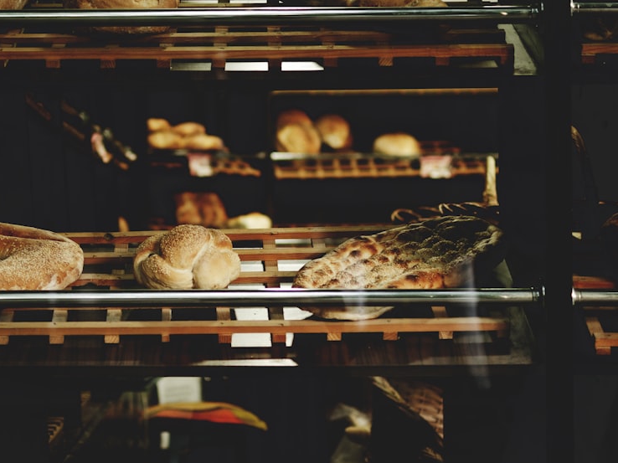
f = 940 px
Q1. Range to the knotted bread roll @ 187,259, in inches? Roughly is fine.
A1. 48 in

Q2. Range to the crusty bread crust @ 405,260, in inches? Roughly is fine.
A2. 48 in

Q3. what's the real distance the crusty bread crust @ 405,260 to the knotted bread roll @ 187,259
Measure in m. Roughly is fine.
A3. 0.28 m

